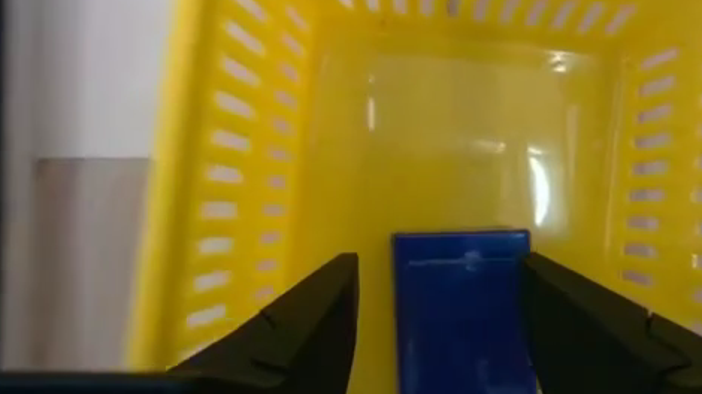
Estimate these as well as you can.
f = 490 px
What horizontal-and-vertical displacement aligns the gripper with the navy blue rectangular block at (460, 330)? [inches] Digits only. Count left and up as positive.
[-0.1, -0.3]
